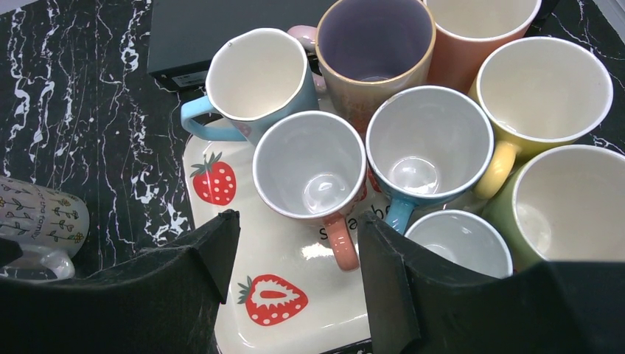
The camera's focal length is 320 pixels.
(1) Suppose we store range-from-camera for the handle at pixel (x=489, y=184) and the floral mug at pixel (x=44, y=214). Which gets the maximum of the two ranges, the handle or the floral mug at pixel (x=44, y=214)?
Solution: the floral mug
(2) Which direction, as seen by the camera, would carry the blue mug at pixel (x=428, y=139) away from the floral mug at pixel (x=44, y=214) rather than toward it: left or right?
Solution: right
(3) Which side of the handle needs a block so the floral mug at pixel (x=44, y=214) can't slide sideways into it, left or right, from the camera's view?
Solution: left
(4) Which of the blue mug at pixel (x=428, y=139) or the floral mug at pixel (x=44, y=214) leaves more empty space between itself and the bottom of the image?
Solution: the blue mug
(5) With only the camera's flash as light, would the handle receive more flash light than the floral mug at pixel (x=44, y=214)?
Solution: yes
